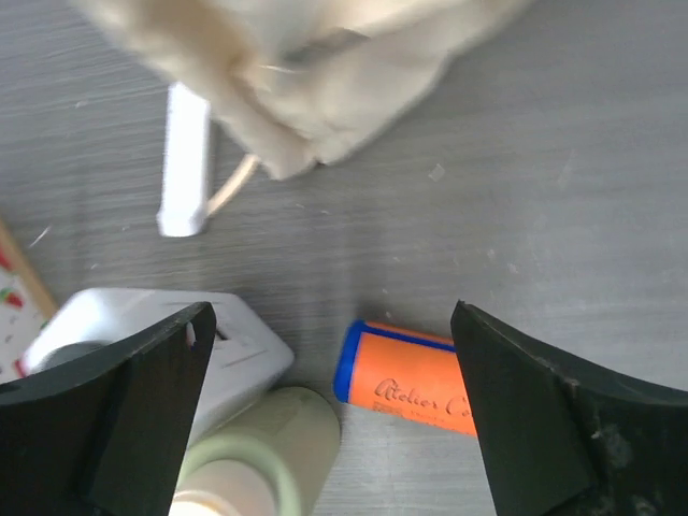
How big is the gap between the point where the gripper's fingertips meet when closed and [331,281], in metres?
0.174

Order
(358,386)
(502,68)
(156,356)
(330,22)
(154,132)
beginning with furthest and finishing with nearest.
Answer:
(154,132), (502,68), (358,386), (330,22), (156,356)

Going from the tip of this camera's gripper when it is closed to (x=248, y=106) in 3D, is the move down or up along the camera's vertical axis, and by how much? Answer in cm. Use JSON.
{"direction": "up", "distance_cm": 9.3}

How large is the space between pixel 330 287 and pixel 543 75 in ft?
0.734

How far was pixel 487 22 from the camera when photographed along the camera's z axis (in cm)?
24.4

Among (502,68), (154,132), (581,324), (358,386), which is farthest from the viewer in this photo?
(154,132)

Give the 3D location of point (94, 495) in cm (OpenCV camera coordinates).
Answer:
(-4.7, 4.4, 8.0)

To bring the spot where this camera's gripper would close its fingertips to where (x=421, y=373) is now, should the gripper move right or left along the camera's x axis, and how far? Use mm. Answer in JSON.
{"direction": "right", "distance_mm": 52}

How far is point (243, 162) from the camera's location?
13.49 inches

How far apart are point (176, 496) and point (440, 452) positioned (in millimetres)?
195

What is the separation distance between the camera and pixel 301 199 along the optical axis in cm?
33.2

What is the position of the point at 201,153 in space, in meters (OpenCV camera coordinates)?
(-0.106, -0.085, 0.327)

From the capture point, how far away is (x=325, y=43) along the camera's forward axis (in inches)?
5.75

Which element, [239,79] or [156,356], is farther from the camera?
[239,79]

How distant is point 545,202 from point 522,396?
0.806ft

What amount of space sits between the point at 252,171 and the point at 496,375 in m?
0.275

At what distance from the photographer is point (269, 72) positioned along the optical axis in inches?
7.60

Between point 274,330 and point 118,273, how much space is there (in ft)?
0.472

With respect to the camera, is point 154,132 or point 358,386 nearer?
point 358,386

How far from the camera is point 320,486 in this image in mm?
240

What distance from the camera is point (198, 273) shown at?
34.1 centimetres

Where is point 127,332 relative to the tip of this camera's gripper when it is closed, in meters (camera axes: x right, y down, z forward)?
(-0.085, 0.011, 0.025)

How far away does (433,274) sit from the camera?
1.021ft

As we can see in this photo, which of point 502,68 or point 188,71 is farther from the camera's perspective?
point 502,68

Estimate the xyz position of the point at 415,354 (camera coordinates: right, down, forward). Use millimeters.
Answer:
(47, 56, 258)

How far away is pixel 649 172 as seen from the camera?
0.963 feet

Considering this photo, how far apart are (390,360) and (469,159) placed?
0.532 ft
